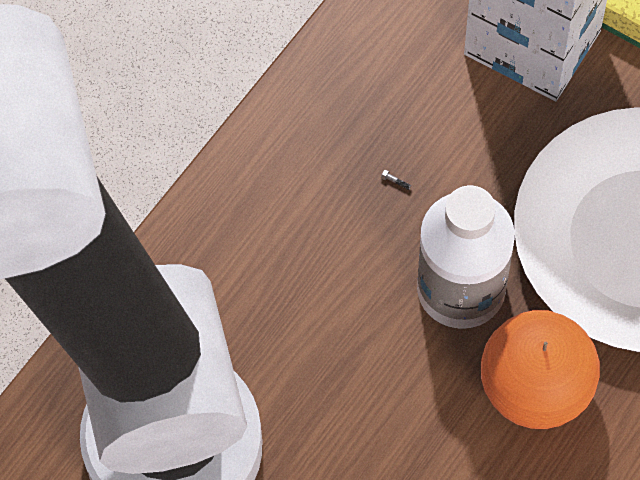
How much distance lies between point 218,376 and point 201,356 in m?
0.015

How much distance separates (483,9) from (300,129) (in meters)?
0.150

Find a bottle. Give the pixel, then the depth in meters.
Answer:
[464, 258], 1.338 meters

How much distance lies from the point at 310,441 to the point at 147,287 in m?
0.301

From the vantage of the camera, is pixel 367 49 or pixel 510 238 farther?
pixel 367 49

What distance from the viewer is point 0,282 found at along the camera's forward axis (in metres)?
2.184

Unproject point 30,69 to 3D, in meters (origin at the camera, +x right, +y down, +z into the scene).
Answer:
(-0.126, -0.074, 0.953)

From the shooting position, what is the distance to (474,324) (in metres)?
1.418

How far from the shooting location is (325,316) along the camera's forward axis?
1427 millimetres

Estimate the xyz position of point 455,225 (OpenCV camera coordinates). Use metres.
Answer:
(0.082, -0.009, 1.319)

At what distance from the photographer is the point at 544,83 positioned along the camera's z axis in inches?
58.14

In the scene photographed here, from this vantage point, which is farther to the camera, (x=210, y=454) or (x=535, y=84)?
(x=535, y=84)

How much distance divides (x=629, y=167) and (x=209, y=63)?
89.2 cm

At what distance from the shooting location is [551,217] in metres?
1.443

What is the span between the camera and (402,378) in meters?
1.408

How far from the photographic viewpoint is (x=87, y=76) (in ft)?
7.479

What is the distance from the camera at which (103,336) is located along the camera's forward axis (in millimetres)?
1118

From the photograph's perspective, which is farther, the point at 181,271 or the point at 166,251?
the point at 166,251
